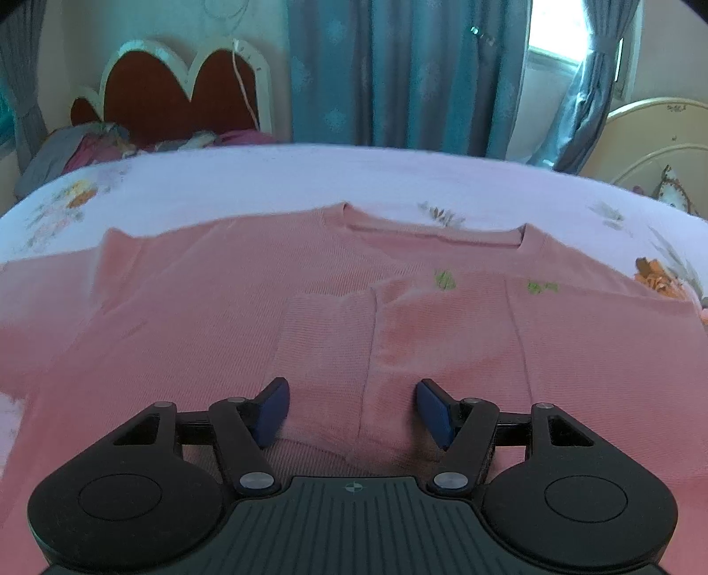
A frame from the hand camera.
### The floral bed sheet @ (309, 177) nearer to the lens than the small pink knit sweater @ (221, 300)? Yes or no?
No.

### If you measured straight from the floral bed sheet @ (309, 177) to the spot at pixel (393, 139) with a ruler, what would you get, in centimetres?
Looks like 96.1 centimetres.

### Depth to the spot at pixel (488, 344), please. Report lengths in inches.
The camera is 7.3 inches from the spot at pixel (488, 344).

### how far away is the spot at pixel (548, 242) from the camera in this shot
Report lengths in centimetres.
The spot at pixel (548, 242) sits about 26.2 centimetres away.

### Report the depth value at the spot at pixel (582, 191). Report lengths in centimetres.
It's 34.7 centimetres away.

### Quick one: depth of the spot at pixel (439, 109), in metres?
The camera is 1.031 metres from the spot at pixel (439, 109).

